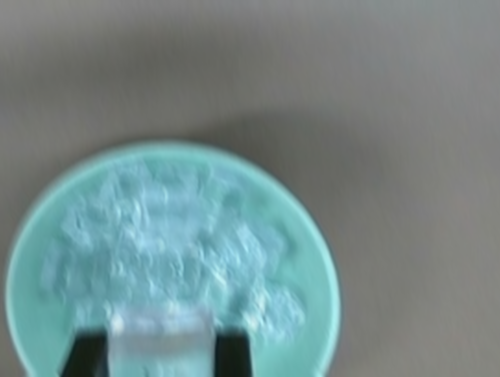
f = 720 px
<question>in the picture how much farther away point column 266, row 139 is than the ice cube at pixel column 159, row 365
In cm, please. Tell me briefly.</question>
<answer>Approximately 17.5 centimeters.</answer>
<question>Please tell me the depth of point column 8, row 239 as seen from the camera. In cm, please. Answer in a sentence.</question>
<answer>It's 34.0 centimeters away.</answer>
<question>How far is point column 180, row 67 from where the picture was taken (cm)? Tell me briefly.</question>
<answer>31.6 centimeters.</answer>
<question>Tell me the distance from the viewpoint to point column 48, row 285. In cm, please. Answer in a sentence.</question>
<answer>I'd estimate 30.6 centimeters.</answer>
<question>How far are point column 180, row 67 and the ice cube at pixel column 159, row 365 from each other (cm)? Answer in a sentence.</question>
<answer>That's roughly 18.9 centimeters.</answer>
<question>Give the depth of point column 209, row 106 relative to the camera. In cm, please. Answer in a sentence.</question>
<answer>Its depth is about 32.1 centimeters.</answer>
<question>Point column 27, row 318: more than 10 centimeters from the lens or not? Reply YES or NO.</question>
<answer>YES</answer>
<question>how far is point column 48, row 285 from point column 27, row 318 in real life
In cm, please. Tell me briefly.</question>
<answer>~1.6 centimeters</answer>
